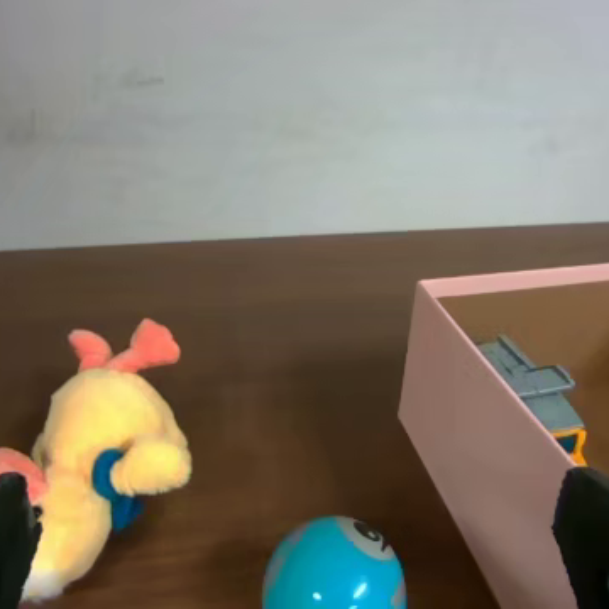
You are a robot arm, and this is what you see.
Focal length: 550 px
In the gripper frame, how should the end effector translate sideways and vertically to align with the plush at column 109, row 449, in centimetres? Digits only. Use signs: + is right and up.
(-9.4, -10.9)
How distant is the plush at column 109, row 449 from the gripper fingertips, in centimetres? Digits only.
20.0
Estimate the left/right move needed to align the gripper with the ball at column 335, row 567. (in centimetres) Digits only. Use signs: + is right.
1.3
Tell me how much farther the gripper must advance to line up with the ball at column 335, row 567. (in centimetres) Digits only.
7.2
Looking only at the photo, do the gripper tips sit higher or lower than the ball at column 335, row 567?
higher
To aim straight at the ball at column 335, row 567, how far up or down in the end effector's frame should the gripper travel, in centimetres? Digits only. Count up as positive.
-10.8
